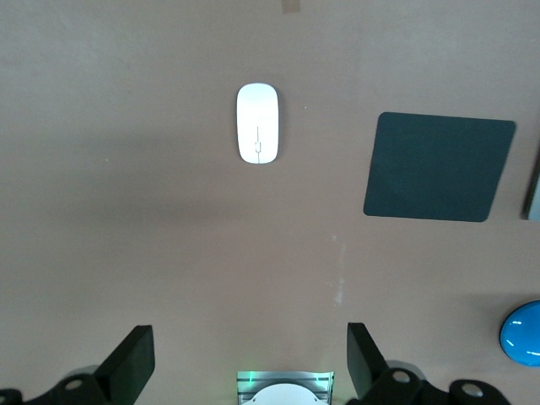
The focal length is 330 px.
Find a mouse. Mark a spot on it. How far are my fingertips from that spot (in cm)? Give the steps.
Where the fingertips would meet: pixel (252, 329), depth ~ 16.4 cm
Mouse: pixel (257, 109), depth ~ 45.6 cm
Forward = object depth - fingertip depth = 45.6 - 16.4 = 29.2 cm
Right of the fingertips ~ -1.0 cm
Down from the fingertips ~ -19.8 cm
Total distance = sqrt(forward**2 + right**2 + down**2) = sqrt(29.2**2 + (-1.0)**2 + (-19.8)**2) = 35.3 cm
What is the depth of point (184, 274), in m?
0.56
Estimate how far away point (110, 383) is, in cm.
11.4
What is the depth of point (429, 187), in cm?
50.9
